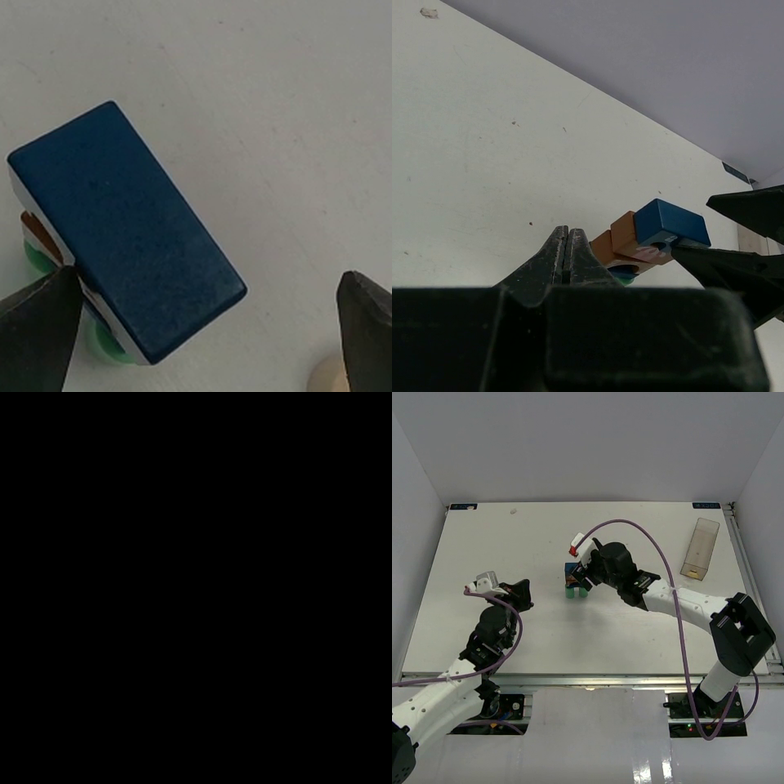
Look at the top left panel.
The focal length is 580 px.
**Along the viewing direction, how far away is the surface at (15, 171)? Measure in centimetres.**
13.6 centimeters

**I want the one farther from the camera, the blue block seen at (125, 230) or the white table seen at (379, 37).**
the white table

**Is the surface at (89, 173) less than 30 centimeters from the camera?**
yes

